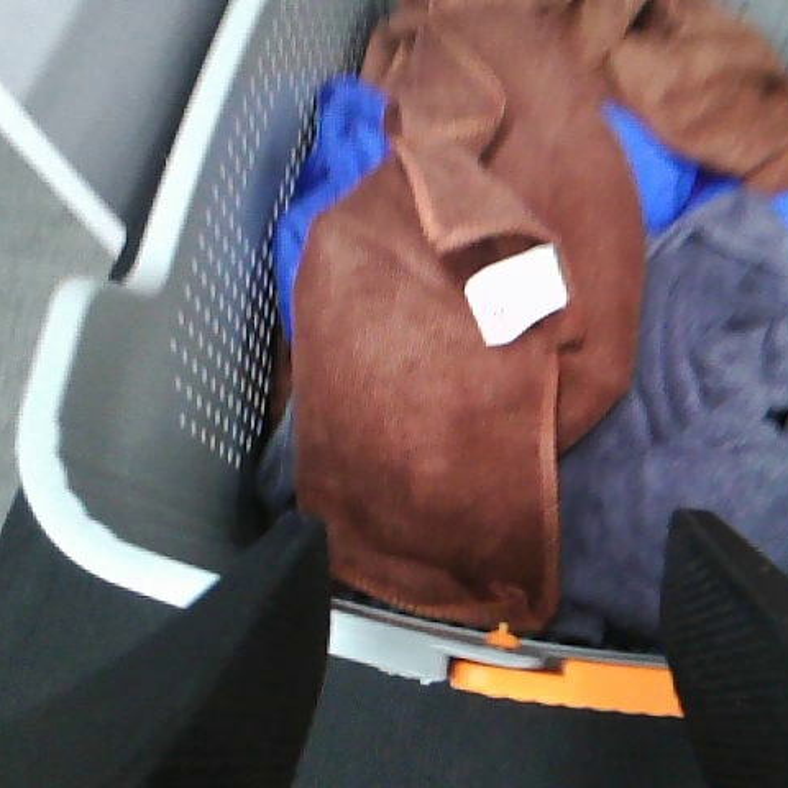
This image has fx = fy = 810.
If this image were split down the middle into two tiles, which tile would hold the small white tag at (516, 296), left or right?
(1) left
(2) right
(2)
To centre the small white tag at (516, 296) by extending the frame, which side should I extend, left or right?
(1) right
(2) left
(1)
If this photo were printed as a transparency, would the grey-purple cloth at (710, 427) appear on the right or left when viewed face-up?
(1) left
(2) right
(2)
